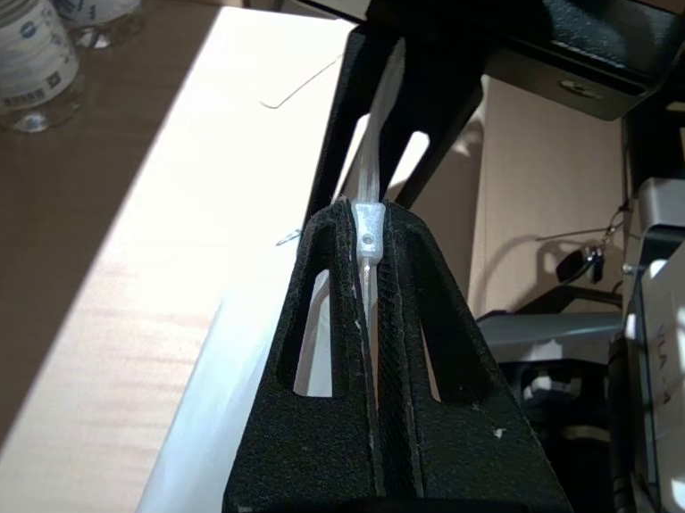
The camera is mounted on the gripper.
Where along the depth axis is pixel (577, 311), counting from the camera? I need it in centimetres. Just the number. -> 78.2
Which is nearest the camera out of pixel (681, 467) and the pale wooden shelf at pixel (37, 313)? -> pale wooden shelf at pixel (37, 313)
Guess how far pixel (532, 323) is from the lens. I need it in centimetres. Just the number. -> 76.3
